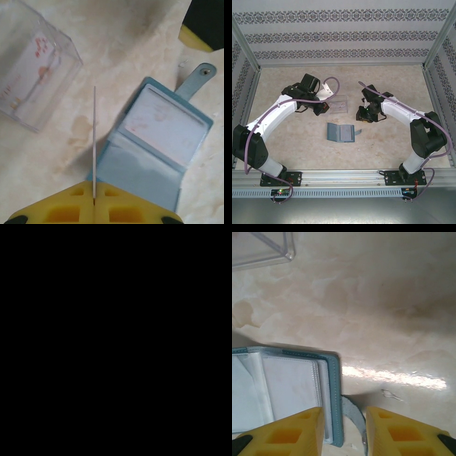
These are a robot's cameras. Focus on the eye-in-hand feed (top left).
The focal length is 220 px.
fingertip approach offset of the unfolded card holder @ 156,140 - 15 centimetres
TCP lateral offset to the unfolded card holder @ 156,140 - 7 centimetres to the right
